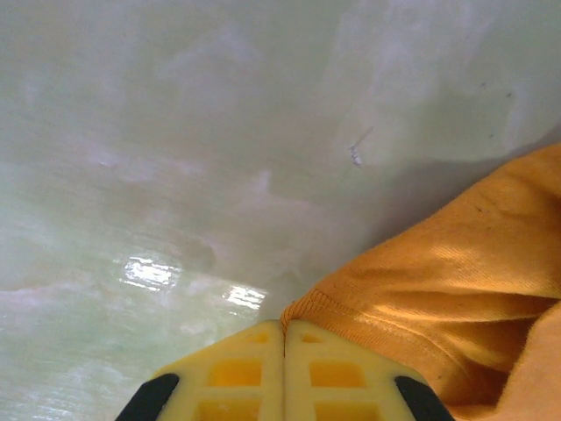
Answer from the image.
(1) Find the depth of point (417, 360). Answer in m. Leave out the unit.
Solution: 0.109
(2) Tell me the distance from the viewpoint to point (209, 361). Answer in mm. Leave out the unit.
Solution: 69
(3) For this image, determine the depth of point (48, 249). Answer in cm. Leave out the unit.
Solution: 9.7
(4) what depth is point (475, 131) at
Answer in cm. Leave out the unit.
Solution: 9.1
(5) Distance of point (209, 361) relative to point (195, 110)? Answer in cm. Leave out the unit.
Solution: 5.8
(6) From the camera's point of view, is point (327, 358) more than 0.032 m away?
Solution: Yes
